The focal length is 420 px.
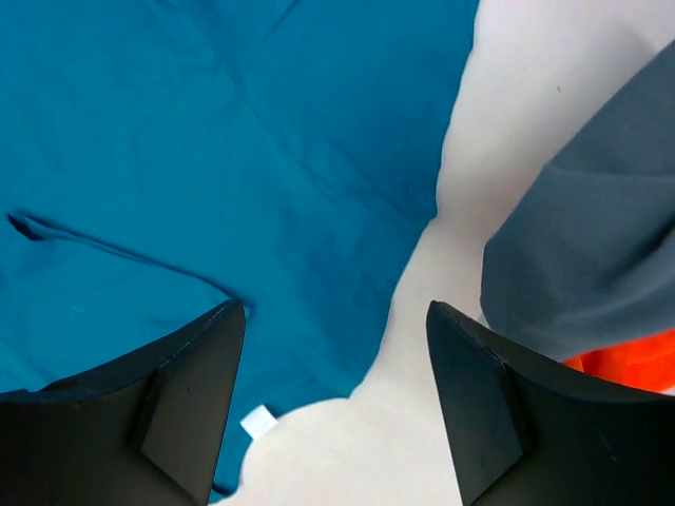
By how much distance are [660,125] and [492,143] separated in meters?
0.108

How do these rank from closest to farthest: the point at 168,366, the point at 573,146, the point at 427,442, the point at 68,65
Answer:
the point at 168,366 → the point at 573,146 → the point at 68,65 → the point at 427,442

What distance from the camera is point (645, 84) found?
0.163 meters

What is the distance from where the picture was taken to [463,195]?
0.882 feet

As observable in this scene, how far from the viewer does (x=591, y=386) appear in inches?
2.83

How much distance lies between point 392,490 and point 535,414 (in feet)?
1.133

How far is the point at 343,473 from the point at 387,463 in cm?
3.9

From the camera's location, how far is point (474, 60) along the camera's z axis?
24.1 centimetres

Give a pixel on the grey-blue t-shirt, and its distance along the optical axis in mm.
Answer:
(590, 233), 151 mm

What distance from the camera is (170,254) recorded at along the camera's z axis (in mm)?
277

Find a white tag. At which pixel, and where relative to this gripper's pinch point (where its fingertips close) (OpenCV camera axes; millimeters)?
(256, 424), offset (-61, 116, 179)

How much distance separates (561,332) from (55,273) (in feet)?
0.982

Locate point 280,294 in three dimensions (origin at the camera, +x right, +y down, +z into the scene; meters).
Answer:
(-0.037, 0.030, 0.287)

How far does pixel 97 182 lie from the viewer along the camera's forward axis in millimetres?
259

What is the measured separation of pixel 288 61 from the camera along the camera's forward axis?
23.9 centimetres

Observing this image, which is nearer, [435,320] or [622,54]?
[435,320]

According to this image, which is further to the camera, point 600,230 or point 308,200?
point 308,200

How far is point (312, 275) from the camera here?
282 mm

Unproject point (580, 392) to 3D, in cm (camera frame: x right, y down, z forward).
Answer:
(4.0, 2.3, 6.6)
